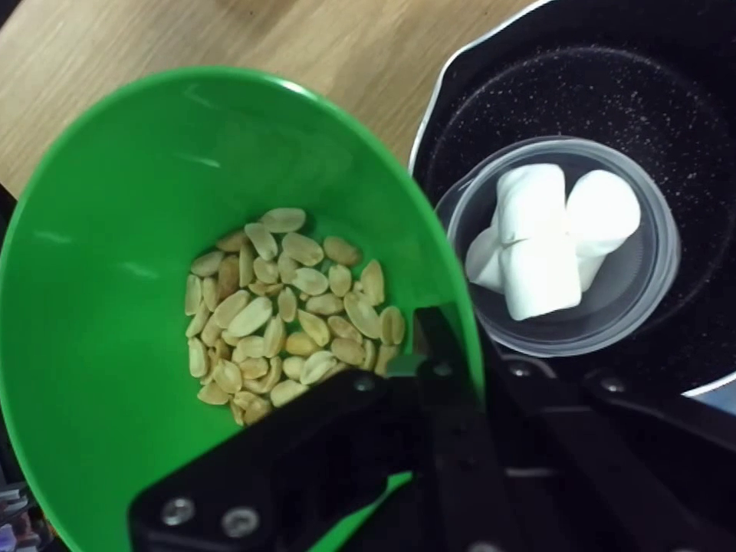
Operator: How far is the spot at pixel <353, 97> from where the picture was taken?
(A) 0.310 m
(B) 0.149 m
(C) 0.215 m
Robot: (A) 0.310 m
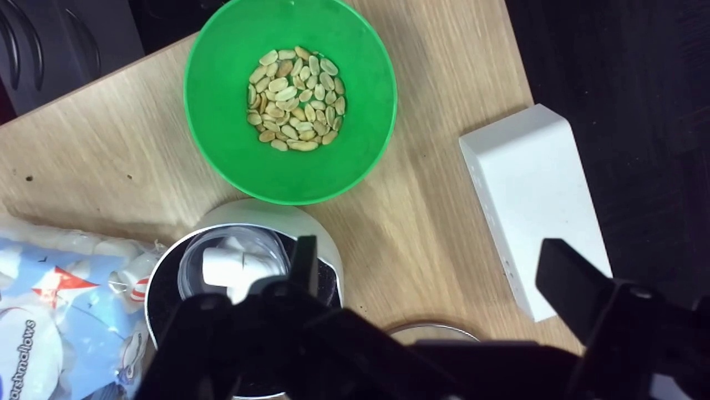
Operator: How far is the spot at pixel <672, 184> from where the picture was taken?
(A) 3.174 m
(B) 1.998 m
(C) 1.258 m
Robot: (C) 1.258 m
